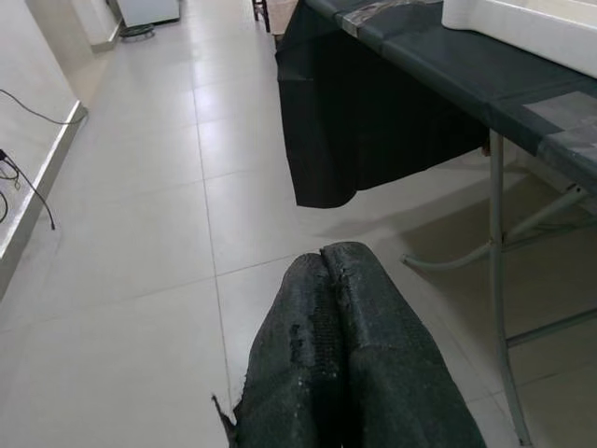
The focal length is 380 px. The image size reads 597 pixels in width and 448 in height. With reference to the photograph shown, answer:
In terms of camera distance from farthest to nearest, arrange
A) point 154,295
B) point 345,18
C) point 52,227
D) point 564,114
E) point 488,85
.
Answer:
point 52,227
point 154,295
point 345,18
point 488,85
point 564,114

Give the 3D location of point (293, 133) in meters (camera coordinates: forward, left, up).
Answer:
(0.877, 0.026, 0.217)

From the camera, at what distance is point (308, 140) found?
0.870 meters

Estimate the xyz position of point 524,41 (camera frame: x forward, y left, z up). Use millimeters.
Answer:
(384, -225, 191)

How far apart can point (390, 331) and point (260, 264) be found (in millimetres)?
1076

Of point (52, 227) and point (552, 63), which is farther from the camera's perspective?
point (52, 227)

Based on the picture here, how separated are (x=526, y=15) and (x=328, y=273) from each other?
427mm

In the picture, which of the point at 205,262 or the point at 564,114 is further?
the point at 205,262

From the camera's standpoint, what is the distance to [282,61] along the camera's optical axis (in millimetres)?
784

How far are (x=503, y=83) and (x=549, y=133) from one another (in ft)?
0.318

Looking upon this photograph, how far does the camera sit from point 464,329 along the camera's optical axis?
902mm

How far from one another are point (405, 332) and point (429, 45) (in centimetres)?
46.6

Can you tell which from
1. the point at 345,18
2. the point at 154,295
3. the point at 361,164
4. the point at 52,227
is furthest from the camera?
the point at 52,227

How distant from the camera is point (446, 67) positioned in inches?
15.40

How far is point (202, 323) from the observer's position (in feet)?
3.254

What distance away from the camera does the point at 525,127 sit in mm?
295

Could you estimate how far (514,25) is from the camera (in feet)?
1.280

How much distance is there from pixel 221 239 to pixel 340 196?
45.2cm

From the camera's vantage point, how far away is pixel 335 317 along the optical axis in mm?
70

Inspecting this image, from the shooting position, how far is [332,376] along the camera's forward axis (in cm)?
6.1

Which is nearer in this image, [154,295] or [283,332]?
[283,332]

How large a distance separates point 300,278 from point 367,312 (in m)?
0.017

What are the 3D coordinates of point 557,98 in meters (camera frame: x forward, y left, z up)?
(0.324, -0.218, 0.112)
